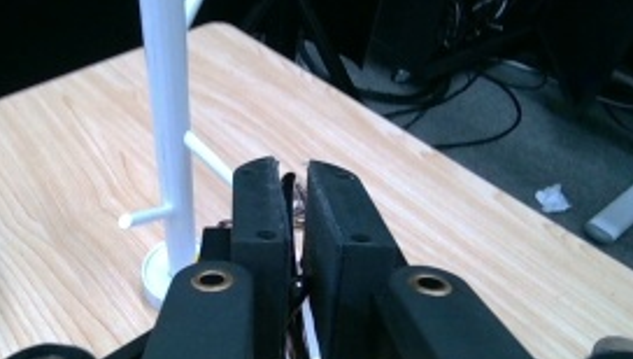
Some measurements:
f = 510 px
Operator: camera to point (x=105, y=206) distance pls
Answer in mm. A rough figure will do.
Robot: Point (x=105, y=206) sits about 398 mm away.
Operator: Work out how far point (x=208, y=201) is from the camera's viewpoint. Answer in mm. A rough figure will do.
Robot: Looks like 417 mm.
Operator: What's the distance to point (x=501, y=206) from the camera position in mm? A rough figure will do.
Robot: It's 452 mm away.
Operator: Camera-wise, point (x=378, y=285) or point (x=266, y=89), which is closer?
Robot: Point (x=378, y=285) is in front.
